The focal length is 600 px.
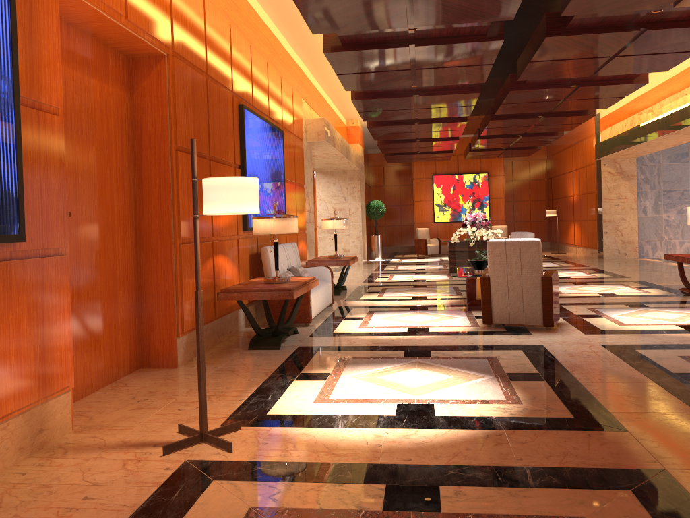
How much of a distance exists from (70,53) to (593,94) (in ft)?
28.8

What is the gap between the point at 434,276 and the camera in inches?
507

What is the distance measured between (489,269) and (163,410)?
12.3 feet

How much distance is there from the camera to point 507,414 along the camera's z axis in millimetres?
3576

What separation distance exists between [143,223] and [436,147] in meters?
12.9

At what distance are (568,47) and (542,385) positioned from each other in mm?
4903

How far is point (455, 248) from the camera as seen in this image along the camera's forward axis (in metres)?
13.4

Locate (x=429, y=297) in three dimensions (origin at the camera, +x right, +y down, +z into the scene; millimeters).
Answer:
(1305, 967, 9217)

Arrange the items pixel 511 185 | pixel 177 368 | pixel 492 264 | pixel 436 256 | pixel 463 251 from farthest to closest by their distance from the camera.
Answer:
pixel 511 185
pixel 436 256
pixel 463 251
pixel 492 264
pixel 177 368

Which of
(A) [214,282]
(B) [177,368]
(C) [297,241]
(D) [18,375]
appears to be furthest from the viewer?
(C) [297,241]

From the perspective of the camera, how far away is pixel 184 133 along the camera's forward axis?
17.2ft

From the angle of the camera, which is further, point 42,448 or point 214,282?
point 214,282

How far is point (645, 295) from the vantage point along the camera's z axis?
8.65 m

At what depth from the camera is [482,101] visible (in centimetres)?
1507

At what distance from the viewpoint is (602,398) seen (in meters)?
3.82

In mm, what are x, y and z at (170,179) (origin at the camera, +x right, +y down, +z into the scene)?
(-1473, -473, 5049)

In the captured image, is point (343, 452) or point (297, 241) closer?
point (343, 452)

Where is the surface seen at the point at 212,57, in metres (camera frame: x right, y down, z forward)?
(-1.33, -1.79, 6.02)

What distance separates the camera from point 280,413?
3.74 m

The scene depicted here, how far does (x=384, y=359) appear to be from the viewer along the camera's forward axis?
16.9ft

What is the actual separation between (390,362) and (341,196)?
12.5m

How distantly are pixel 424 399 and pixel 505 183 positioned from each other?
2051cm

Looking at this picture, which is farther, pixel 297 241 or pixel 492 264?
pixel 297 241
